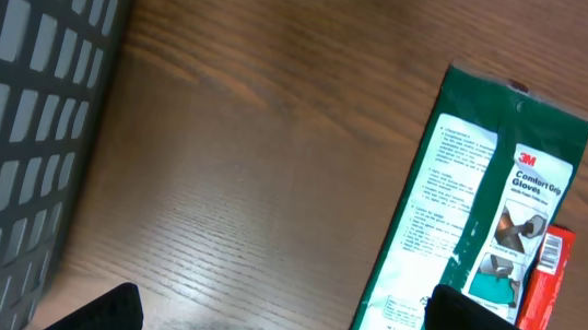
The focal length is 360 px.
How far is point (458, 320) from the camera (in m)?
0.079
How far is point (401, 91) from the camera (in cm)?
29.5
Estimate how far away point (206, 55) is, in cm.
28.6
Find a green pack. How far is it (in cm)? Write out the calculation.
Pixel: (501, 150)
Edges: (393, 215), (528, 266)
Apparent size = sqrt((528 - 393)^2 + (266 - 215)^2) = 144 px
Physical size: about 12.1 cm
Depth = focal length * physical size / apparent size = 360 * 12.1 / 144 = 30.2 cm
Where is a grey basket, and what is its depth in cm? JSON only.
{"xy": [24, 37], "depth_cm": 15.2}
